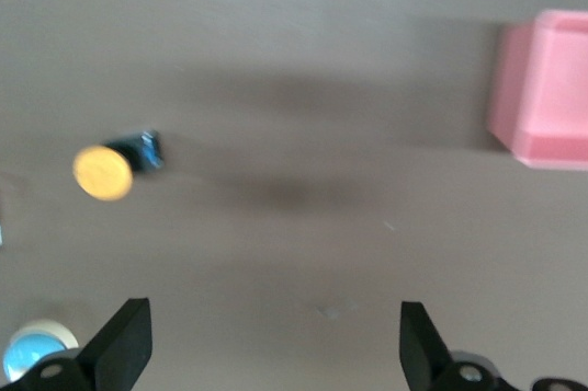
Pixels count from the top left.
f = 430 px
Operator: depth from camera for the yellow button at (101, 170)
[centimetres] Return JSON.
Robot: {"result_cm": 30.1}
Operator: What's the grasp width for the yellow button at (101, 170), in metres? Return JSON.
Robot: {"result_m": 0.040}
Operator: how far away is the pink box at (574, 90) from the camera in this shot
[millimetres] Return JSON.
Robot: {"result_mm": 369}
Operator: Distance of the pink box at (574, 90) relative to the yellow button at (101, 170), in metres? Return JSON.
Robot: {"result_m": 0.393}
